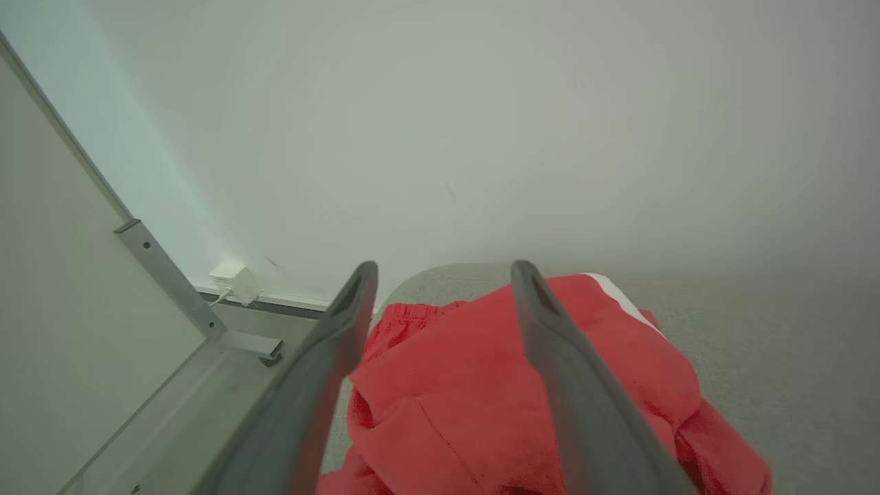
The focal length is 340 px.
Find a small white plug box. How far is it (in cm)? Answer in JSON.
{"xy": [236, 281], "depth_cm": 80.5}
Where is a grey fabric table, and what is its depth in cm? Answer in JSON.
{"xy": [790, 357], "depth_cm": 23.8}
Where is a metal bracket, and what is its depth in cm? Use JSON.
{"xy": [172, 275], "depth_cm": 67.8}
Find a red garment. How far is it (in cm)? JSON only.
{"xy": [447, 399], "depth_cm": 17.3}
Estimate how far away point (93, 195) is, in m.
0.550
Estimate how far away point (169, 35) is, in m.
0.501
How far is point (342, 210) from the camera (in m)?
0.596
